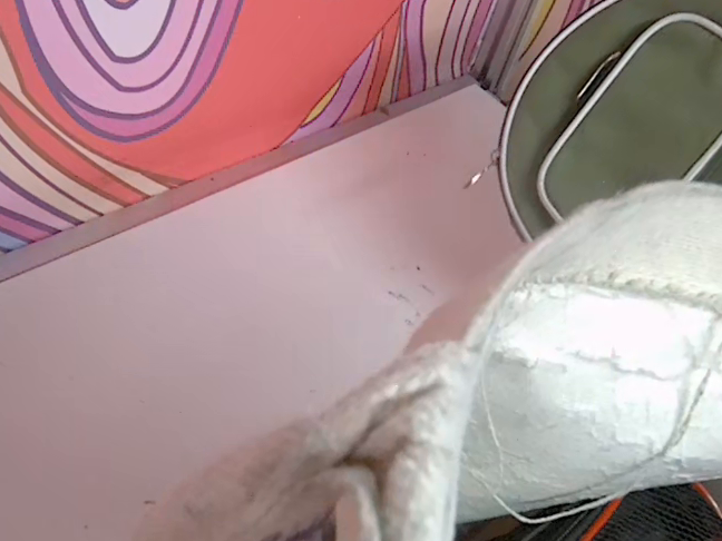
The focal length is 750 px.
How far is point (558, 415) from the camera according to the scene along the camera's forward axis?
7.83 inches

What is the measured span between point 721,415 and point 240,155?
0.52m

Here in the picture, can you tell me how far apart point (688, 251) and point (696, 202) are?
0.01 meters

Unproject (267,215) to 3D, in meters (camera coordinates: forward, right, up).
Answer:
(0.601, -0.073, 0.038)

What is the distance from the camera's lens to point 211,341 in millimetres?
500

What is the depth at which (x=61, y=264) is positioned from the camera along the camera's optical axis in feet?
1.68

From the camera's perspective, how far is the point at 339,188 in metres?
0.65

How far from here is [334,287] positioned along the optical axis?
1.857 ft

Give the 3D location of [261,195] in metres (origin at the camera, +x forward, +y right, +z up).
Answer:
(0.614, -0.080, 0.053)

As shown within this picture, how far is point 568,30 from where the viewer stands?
0.44 meters

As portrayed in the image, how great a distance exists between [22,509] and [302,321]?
217 millimetres

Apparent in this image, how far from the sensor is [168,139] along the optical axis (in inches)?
23.11

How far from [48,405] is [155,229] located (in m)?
0.16

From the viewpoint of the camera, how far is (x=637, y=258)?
18.7 centimetres

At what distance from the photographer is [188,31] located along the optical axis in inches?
21.51

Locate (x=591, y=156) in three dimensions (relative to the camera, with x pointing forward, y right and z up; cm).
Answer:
(46.2, 13.9, 6.2)
